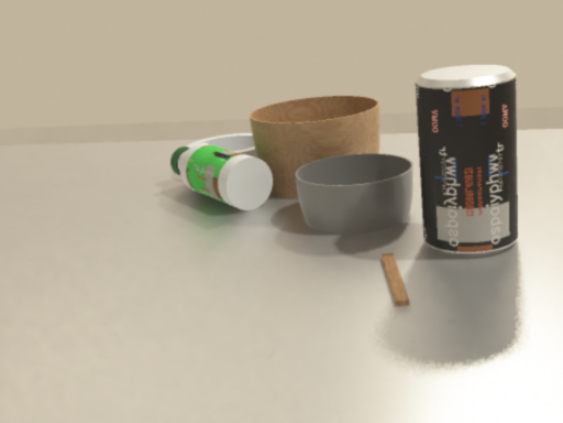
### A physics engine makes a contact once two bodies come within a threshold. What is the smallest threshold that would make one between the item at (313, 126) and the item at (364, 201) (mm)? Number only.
8

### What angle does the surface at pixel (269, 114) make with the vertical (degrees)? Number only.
2

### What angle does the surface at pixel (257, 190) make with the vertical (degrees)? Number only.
0

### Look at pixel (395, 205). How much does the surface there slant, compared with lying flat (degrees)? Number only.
83

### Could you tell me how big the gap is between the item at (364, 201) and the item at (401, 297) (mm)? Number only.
55

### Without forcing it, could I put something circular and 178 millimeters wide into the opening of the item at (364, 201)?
no

